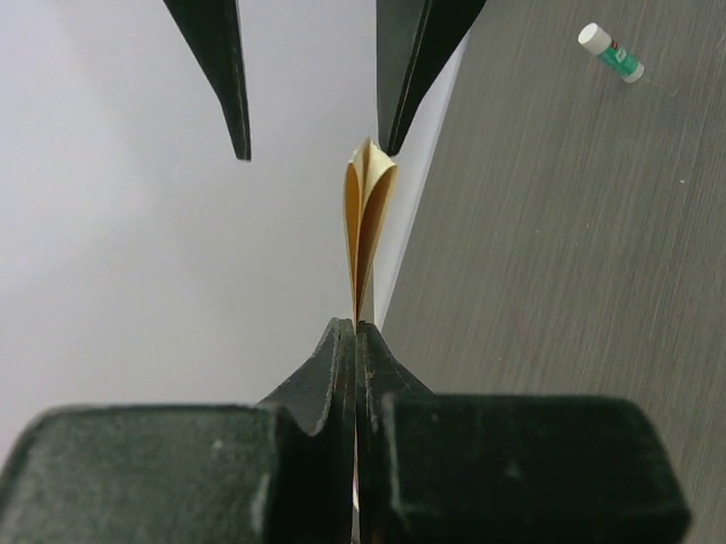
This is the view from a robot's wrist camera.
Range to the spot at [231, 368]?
That's 67.7 cm.
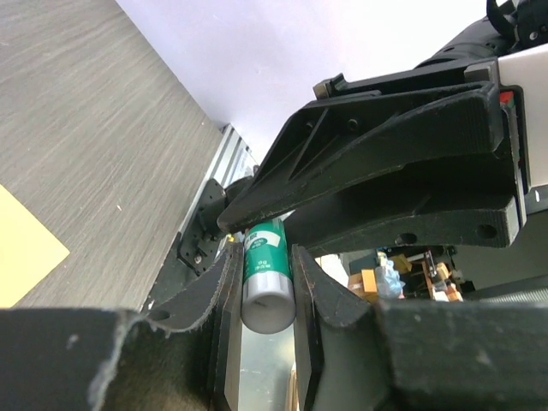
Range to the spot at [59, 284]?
That's 35.2 cm.
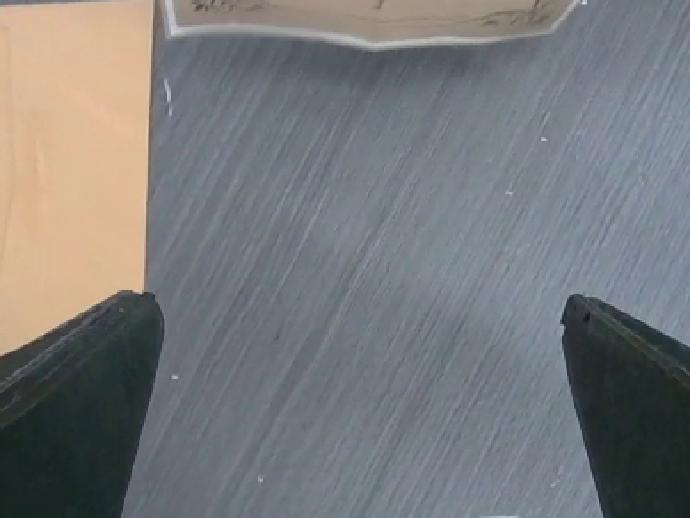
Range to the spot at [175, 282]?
That's 39.6 cm.
